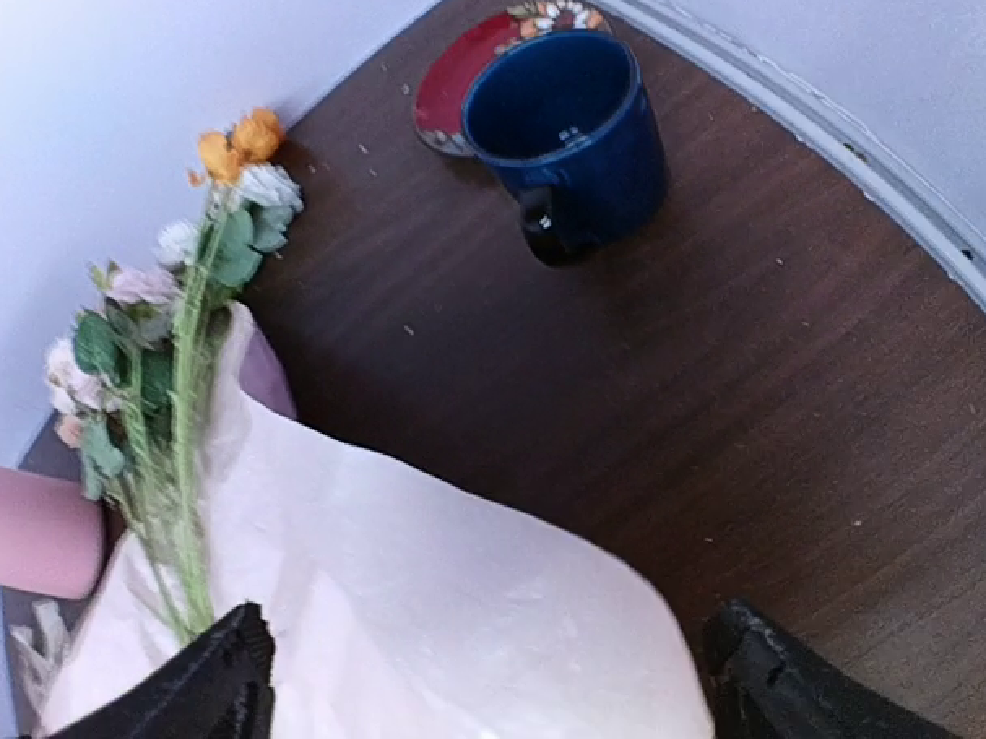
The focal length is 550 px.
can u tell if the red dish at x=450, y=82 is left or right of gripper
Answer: Left!
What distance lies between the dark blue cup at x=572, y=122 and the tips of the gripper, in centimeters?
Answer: That's about 26.8 cm.
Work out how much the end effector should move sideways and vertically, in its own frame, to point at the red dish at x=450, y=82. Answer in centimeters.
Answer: Go 2.7 cm left and 11.6 cm up.
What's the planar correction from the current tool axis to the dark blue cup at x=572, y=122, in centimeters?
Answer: It's 4.8 cm right and 8.6 cm up.
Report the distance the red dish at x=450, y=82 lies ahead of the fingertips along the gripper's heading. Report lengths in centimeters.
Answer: 37.1 cm from the fingertips.
